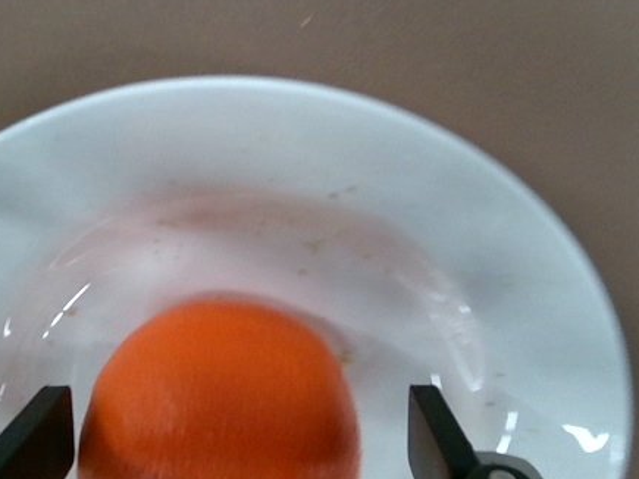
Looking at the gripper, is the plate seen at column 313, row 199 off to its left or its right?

right

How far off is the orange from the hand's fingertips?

3.1cm

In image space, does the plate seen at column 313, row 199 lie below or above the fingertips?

above

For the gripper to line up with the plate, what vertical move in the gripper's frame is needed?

up: 5.8cm

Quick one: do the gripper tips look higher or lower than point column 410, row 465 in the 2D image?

higher

